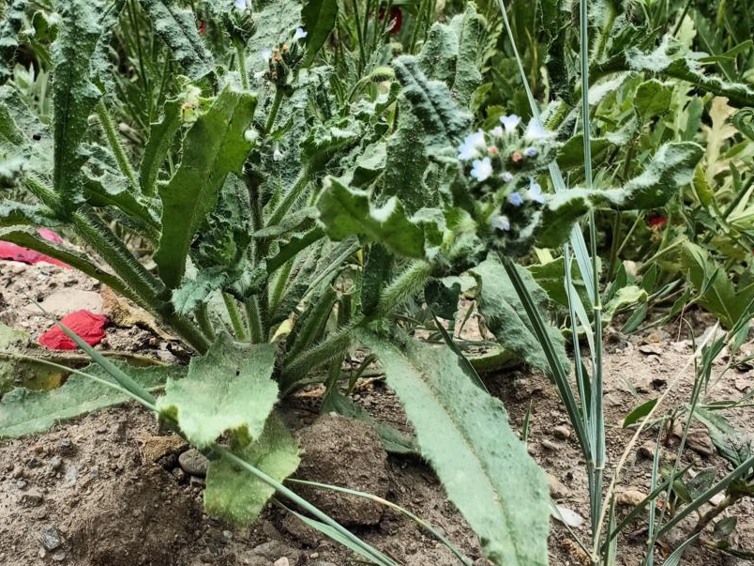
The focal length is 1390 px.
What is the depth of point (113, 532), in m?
0.378
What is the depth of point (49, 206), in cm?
37.1
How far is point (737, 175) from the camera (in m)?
0.560
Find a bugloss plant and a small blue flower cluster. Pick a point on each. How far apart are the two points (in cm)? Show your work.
Bugloss plant: pixel (237, 215), depth ≈ 39.0 cm
Small blue flower cluster: pixel (507, 171), depth ≈ 31.6 cm
Difference across the image ≈ 6.2 cm
Depth difference = 39.0 - 31.6 = 7.4 cm
Distance = √(difference across the image² + depth difference²) = √(6.2² + 7.4²) = 9.7 cm
